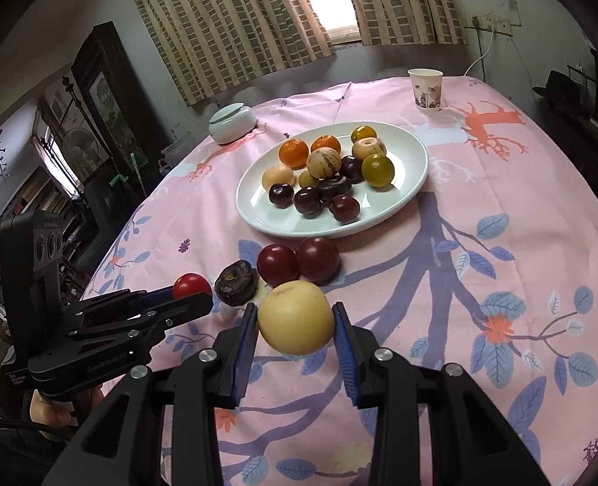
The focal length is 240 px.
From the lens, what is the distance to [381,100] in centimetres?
47.7

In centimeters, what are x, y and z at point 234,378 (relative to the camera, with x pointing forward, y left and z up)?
(6.6, 2.1, -4.3)

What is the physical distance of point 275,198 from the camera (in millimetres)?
299

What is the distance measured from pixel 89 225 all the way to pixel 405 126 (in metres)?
2.639

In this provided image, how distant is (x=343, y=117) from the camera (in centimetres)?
47.0

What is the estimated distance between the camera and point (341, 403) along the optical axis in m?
0.144

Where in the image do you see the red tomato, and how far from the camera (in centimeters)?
(191,285), 17.4 centimeters

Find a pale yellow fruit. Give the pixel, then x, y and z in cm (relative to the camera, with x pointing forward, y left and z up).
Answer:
[296,315], at (10.3, 0.1, -3.2)

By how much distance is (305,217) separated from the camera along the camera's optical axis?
0.922 ft

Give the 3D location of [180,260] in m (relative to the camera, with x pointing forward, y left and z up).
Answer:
(0.325, 0.174, -0.024)

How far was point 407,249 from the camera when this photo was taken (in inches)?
8.24

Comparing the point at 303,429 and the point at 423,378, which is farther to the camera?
the point at 303,429

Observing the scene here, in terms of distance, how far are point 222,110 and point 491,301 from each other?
71.2cm

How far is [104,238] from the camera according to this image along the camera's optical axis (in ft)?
5.405

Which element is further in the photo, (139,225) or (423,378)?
(139,225)

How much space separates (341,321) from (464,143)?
1.121 feet

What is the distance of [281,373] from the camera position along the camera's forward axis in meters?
0.172

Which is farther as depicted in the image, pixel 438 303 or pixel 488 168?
pixel 488 168

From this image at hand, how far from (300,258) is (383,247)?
8.1 centimetres
